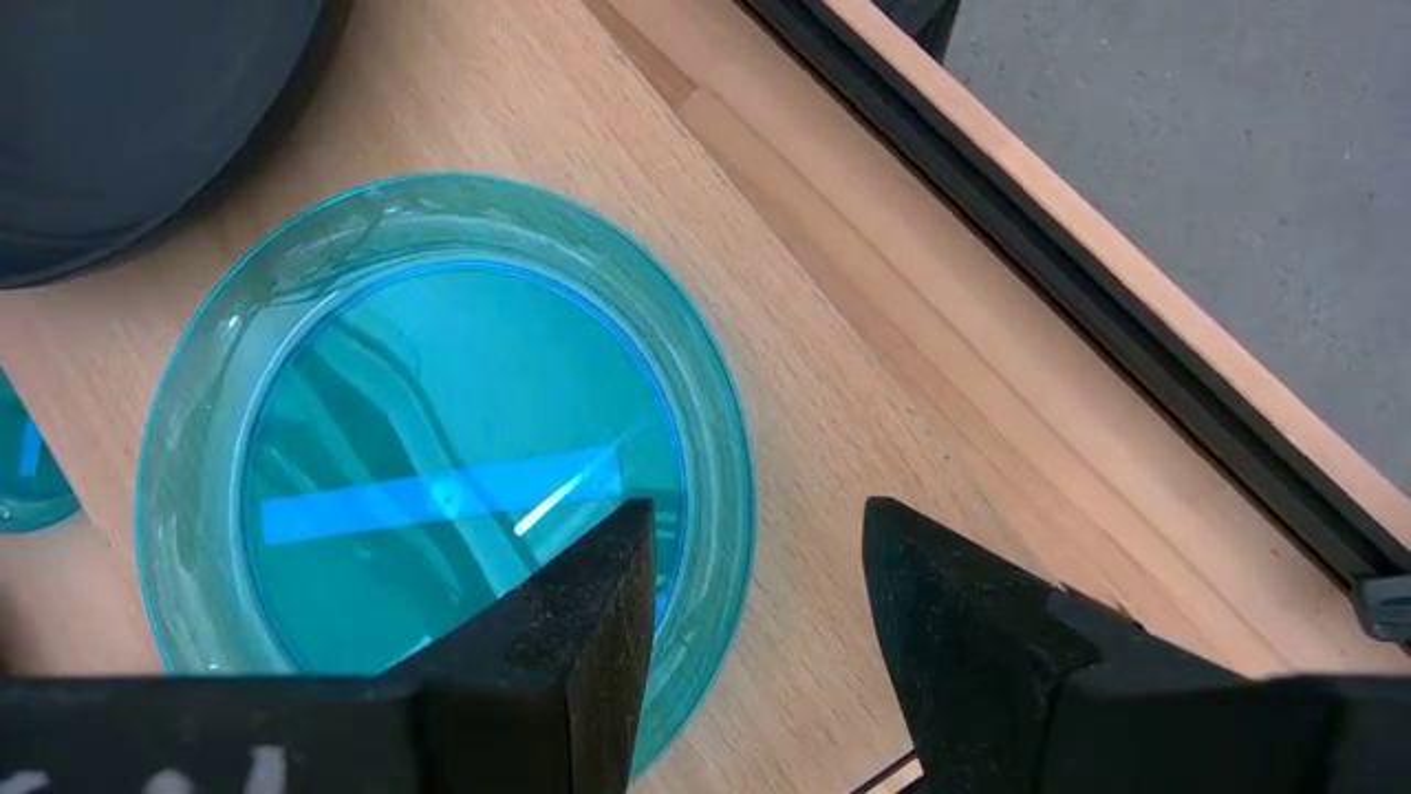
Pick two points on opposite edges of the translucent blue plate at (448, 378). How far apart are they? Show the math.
Physical size ≈ 15.2 cm
Edge pixels: (161, 387), (751, 513)
Size in pixels = √((751 − 161)² + (513 − 387)²) = 603 px
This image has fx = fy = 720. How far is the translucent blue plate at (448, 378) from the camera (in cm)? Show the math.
Depth = focal length × physical size ÷ size in pixels = 720 × 15.2 ÷ 603 = 18.1 cm
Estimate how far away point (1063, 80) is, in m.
1.104
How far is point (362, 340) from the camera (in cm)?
18.5
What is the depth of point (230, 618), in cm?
18.1
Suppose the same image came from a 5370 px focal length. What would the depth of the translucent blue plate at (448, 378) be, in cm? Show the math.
Depth = focal length × physical size ÷ size in pixels = 5370 × 15.2 ÷ 603 = 135.4 cm
